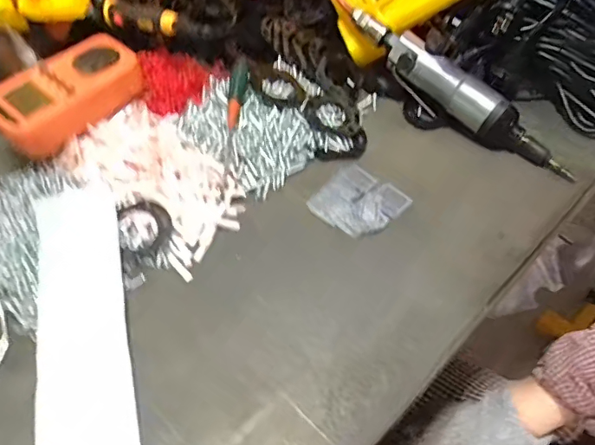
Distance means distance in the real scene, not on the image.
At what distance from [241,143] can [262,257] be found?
117 mm

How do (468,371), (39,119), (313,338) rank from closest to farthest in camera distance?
(313,338) < (39,119) < (468,371)

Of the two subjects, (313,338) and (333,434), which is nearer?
(333,434)

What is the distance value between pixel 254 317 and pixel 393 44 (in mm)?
305

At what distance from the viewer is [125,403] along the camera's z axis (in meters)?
0.338

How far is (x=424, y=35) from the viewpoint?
0.489 m

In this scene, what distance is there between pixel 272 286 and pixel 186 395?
4.06 inches

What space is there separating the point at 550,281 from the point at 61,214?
69.1 cm

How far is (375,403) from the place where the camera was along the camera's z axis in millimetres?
337

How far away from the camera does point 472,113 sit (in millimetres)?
472

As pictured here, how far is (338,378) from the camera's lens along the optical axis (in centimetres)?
35.1

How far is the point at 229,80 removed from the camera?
1.636 feet

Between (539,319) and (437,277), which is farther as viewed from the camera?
(539,319)

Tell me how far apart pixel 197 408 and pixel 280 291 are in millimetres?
105

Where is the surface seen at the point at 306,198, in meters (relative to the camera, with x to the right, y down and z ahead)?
(0.009, -0.021, 0.455)

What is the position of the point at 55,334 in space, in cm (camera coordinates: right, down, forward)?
(-17.2, 8.1, 36.6)

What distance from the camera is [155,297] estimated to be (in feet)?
1.290

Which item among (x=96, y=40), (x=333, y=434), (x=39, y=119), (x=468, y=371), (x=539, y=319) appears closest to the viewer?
(x=333, y=434)

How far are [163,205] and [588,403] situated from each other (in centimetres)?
38.9

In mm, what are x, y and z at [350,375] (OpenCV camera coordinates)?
(38, 110, 351)

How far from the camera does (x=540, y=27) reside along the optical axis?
48.1 cm

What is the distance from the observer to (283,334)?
374 millimetres
